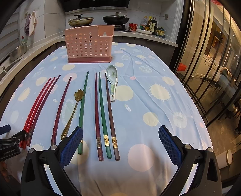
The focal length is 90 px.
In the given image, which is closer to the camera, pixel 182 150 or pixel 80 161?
pixel 182 150

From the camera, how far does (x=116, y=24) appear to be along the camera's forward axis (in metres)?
0.829

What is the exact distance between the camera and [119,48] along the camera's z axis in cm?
47.6

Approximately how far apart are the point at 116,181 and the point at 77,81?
257mm

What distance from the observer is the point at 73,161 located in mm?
112

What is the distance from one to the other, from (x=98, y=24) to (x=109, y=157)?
1.519 m

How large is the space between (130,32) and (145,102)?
35.29 inches

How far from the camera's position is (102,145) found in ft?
0.460

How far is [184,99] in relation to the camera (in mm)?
241

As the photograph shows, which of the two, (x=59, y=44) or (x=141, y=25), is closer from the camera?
(x=59, y=44)

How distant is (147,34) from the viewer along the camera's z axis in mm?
835

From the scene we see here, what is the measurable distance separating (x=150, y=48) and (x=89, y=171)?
106.7 centimetres

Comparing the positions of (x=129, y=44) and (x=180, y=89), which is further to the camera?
(x=129, y=44)

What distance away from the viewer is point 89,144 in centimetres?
13.8

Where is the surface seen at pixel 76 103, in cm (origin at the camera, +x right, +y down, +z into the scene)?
(-9.9, 0.5, 19.1)

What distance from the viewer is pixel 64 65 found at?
0.996ft

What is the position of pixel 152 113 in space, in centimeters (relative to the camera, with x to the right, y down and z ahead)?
(6.8, 2.6, 19.4)
